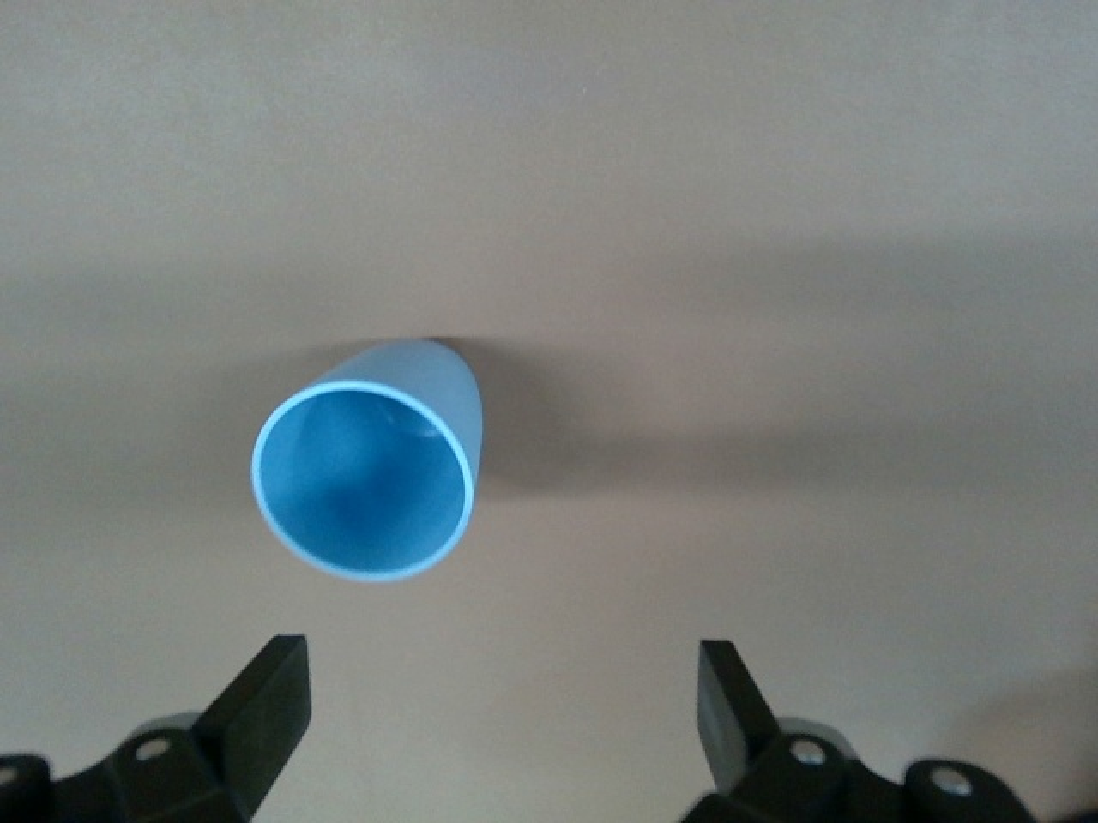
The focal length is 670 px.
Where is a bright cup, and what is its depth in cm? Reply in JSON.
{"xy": [368, 458], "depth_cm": 31.2}
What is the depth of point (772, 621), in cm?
37.8
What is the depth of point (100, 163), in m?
0.29
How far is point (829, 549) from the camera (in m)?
0.36
